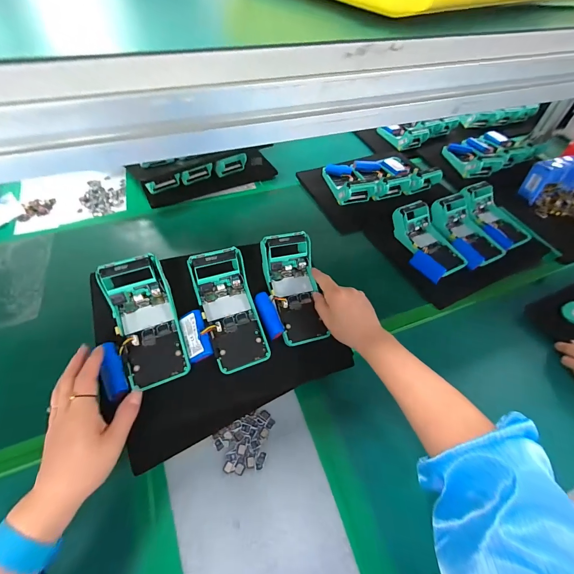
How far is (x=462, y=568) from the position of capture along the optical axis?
0.23 metres

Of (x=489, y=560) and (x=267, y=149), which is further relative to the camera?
(x=267, y=149)

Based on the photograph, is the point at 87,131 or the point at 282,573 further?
the point at 282,573

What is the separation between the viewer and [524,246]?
0.69 metres

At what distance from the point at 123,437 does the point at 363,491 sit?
1.013 ft

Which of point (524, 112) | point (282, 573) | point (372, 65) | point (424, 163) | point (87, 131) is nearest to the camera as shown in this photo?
point (87, 131)

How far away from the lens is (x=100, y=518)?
0.36m

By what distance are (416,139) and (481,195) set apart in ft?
1.16

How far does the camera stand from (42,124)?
0.17m

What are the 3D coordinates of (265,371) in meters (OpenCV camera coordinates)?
(-0.030, 0.121, 0.417)

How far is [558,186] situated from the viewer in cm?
74.6

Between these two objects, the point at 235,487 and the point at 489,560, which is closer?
the point at 489,560

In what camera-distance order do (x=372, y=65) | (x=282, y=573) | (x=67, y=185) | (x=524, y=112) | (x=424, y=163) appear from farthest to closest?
(x=524, y=112) → (x=424, y=163) → (x=67, y=185) → (x=282, y=573) → (x=372, y=65)

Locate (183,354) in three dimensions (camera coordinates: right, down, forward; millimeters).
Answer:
(-137, 90, 393)

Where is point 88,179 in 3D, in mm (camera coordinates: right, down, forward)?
(-527, -288, 793)

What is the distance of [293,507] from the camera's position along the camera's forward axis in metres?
0.37

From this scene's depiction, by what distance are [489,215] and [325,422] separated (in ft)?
2.09

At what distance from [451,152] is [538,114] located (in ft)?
1.57

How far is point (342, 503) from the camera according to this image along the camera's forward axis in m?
0.37

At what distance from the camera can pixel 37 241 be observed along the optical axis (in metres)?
0.64

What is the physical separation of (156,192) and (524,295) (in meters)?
0.88

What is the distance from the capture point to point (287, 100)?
20.9 centimetres

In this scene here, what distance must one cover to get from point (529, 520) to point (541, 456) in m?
0.07
